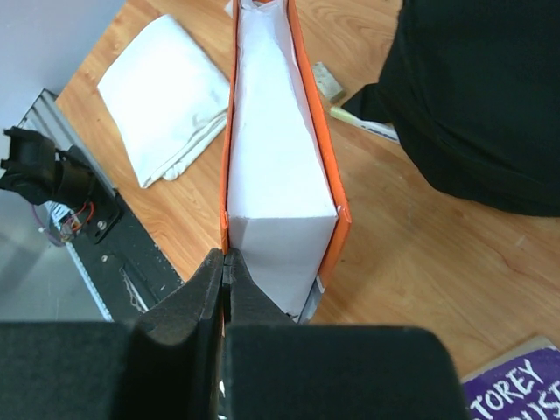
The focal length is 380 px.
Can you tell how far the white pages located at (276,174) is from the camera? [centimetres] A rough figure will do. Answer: 14 cm
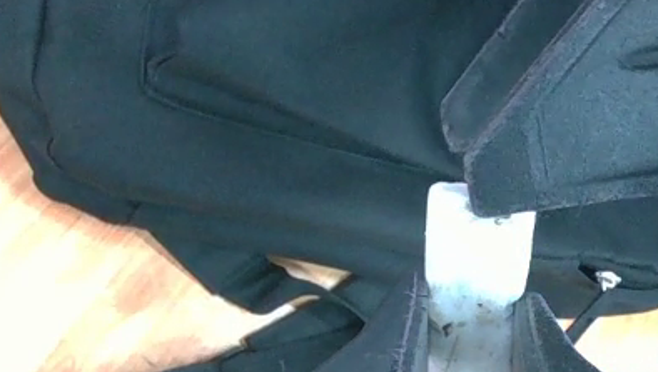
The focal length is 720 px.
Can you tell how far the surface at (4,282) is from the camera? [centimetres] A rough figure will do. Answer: 30 cm
